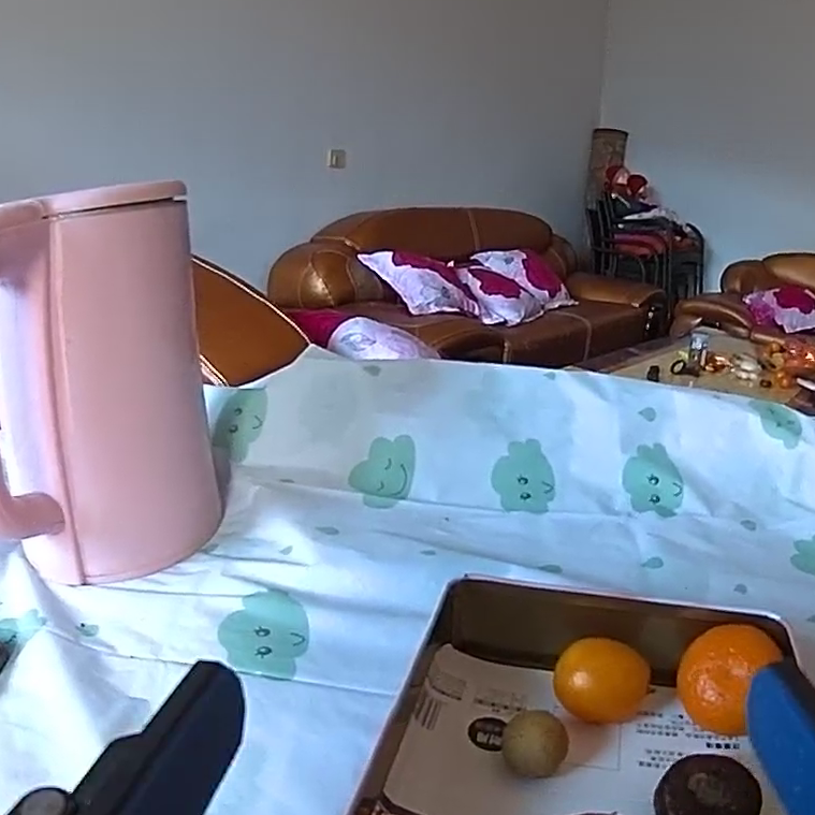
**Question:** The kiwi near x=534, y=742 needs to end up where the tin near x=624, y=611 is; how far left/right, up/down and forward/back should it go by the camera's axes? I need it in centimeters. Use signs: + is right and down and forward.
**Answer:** +4.0, -4.2, +4.2

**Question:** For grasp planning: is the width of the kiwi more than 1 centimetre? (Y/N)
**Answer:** Y

